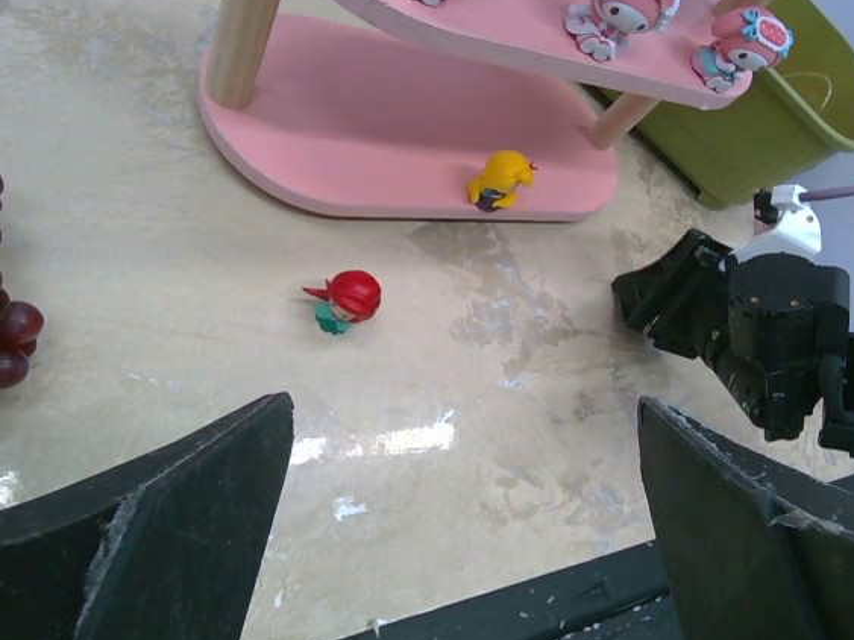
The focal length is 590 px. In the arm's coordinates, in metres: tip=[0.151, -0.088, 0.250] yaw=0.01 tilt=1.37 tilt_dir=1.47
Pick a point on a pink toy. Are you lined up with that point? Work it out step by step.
Pink toy: pixel (753, 41)
Spot straight below the gripper: (265, 536)
Error right in the picture ≈ 0.206 m
Error up in the picture ≈ 0.286 m
Picture right, in the arm's axes = (cos(yaw), sin(yaw)) = (cos(0.01), sin(0.01)) = (1.000, 0.010)
Picture up, in the arm's axes = (-sin(yaw), cos(yaw)) = (-0.010, 1.000)
Move = error right × picture right + error up × picture up = 0.206 × (1.000, 0.010) + 0.286 × (-0.010, 1.000) = (0.203, 0.288) m
Goal = tip + move = (0.151, -0.088) + (0.203, 0.288) = (0.354, 0.200) m
Length of the move = √(0.203² + 0.288²) = 0.352 m
Lined up (within 0.02 m)? 0.352 ≥ 0.02, so no
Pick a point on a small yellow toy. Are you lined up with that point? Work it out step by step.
Small yellow toy: pixel (507, 172)
Spot straight below the gripper: (265, 536)
Error right in the picture ≈ 0.117 m
Error up in the picture ≈ 0.259 m
Picture right, in the arm's axes = (cos(yaw), sin(yaw)) = (cos(0.01), sin(0.01)) = (1.000, 0.010)
Picture up, in the arm's axes = (-sin(yaw), cos(yaw)) = (-0.010, 1.000)
Move = error right × picture right + error up × picture up = 0.117 × (1.000, 0.010) + 0.259 × (-0.010, 1.000) = (0.114, 0.260) m
Goal = tip + move = (0.151, -0.088) + (0.114, 0.260) = (0.265, 0.172) m
Length of the move = √(0.114² + 0.260²) = 0.284 m
Lined up (within 0.02 m)? 0.284 ≥ 0.02, so no
